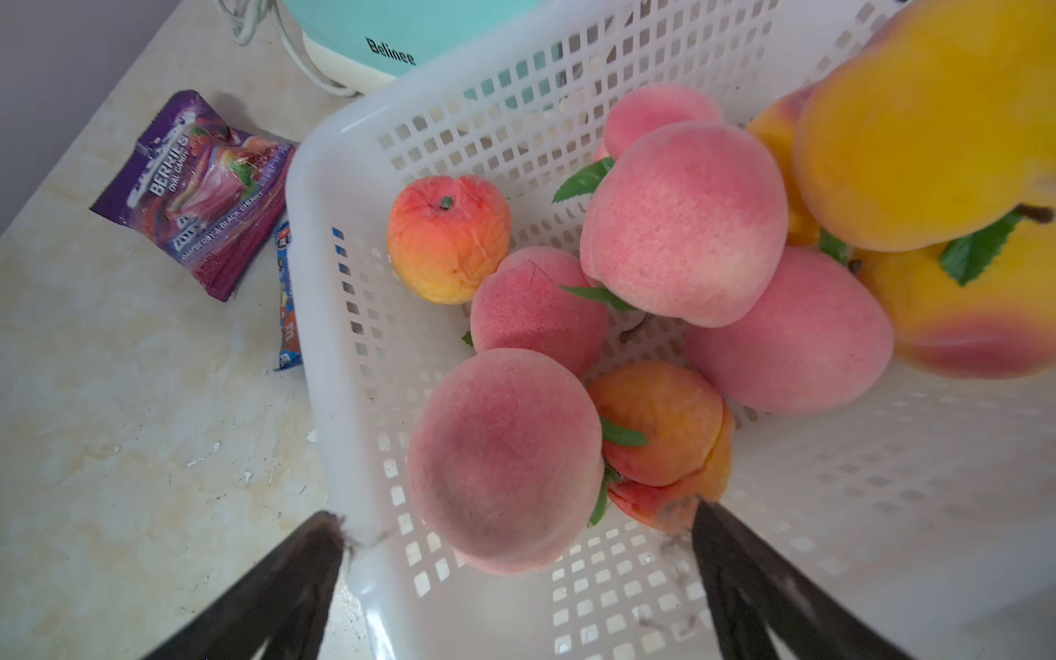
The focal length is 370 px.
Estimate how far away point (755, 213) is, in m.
0.129
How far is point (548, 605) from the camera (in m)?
0.157
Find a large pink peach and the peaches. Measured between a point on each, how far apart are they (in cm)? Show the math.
Large pink peach: pixel (504, 456), depth ≈ 12.1 cm
Peaches: pixel (686, 223), depth ≈ 12.9 cm
Gap across the image ≈ 9.7 cm
Depth gap = 12.9 - 12.1 = 0.8 cm
Straight-line distance = √(gap across the image² + depth gap²) = √(9.7² + 0.8²) = 9.7 cm
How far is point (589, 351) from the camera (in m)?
0.189
